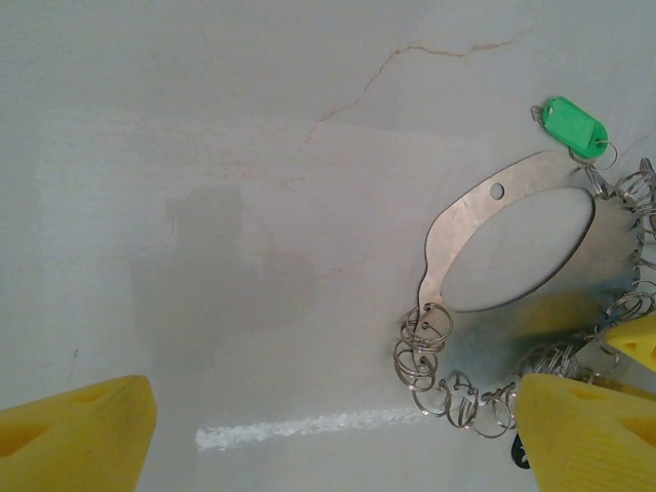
[request] Quick one: the surface at <629, 107> or the surface at <116, 376>, which is farther out from the camera?
[reply] The surface at <629, 107>
[request] I'd like the distance from the camera to the surface at <216, 127>.
[reply] 17.7 cm
[request] Could you work out the distance between the surface at <99, 208> and the surface at <116, 376>?
[reply] 7.2 cm
[request] Could you tell me how far apart the surface at <189, 107> and the surface at <130, 36> really are?
[reply] 3.5 cm
[request] How far is the surface at <216, 127> located from the surface at <629, 107>?
[reply] 24.5 cm
